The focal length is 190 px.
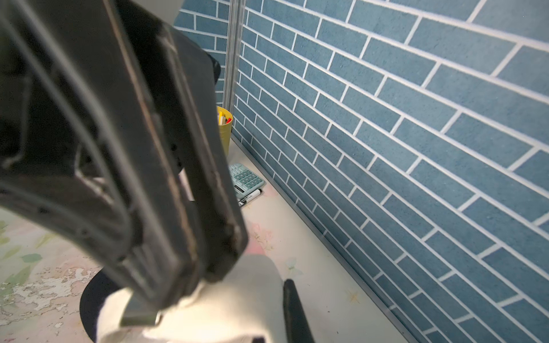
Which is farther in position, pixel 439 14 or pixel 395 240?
pixel 395 240

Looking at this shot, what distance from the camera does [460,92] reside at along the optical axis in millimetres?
284

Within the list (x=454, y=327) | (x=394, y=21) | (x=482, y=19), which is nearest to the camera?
(x=482, y=19)

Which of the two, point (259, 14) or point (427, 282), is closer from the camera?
point (427, 282)

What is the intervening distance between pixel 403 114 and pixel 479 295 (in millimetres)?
315

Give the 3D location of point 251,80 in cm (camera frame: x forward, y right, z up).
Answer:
(63.1, -8.5, 29.7)

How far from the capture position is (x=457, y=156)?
30.3cm

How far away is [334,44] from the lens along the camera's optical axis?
1.317ft

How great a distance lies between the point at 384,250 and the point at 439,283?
0.337ft

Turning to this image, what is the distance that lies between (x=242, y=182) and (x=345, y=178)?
11.53 inches

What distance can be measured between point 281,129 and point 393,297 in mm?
490

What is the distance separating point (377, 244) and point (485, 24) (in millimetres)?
384

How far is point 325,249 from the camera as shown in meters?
0.508

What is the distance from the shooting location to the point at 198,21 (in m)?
0.550

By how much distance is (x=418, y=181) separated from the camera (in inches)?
13.83

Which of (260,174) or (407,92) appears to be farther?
(260,174)

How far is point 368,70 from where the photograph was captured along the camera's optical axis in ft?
1.205

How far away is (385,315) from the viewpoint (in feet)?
1.440

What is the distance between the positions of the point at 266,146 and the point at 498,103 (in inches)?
20.39

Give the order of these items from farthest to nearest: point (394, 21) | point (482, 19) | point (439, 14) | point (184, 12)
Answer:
point (184, 12) → point (394, 21) → point (439, 14) → point (482, 19)

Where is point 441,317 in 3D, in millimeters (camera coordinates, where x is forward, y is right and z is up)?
(378, 323, -257)

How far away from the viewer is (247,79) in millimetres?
645

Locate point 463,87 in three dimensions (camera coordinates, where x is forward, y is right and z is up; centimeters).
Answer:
(28.1, 27.1, 12.4)
